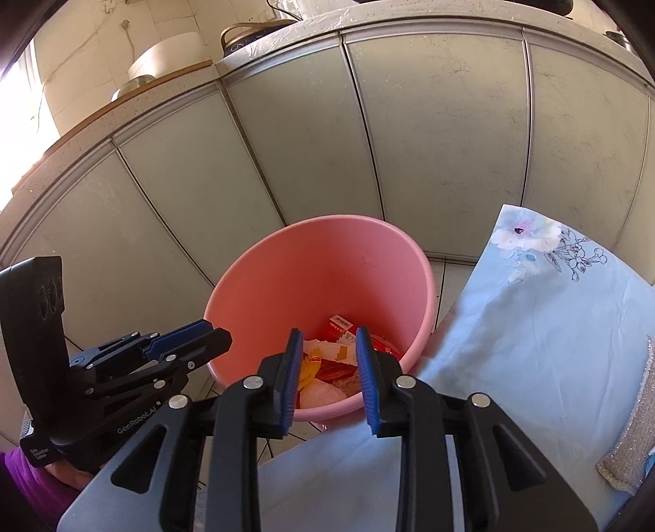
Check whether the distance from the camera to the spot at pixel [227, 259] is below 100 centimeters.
Yes.

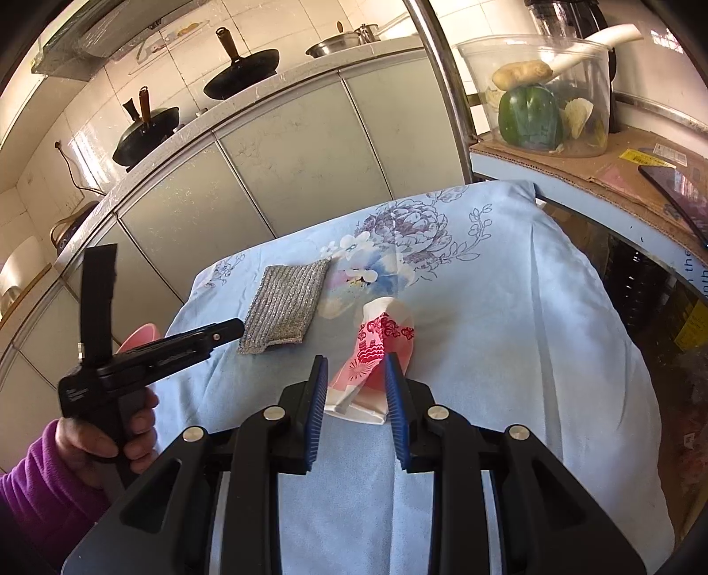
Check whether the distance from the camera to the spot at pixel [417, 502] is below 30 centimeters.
Yes.

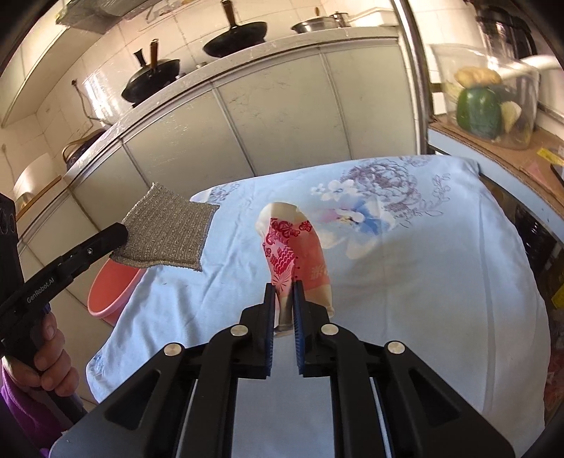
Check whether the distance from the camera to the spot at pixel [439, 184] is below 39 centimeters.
Yes.

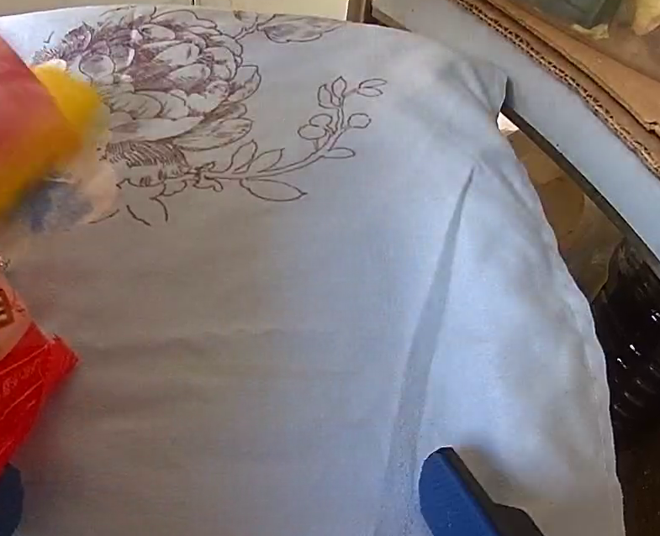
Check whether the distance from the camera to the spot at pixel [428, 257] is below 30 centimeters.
Yes.

